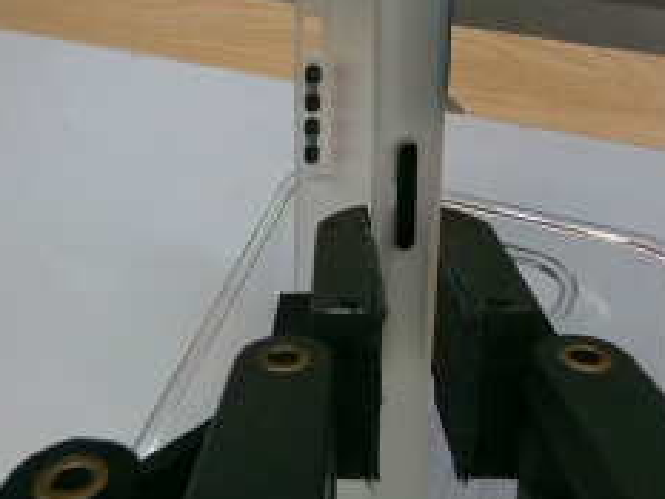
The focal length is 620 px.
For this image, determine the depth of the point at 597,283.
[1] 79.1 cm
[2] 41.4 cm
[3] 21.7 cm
3
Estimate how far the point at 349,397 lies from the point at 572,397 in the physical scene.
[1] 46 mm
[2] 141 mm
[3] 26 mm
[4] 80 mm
3
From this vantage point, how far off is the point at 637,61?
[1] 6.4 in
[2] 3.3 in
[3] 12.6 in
3
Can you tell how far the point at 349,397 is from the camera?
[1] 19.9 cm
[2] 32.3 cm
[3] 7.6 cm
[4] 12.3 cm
3
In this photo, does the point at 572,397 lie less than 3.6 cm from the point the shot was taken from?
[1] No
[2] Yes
1
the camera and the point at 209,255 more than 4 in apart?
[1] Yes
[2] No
1
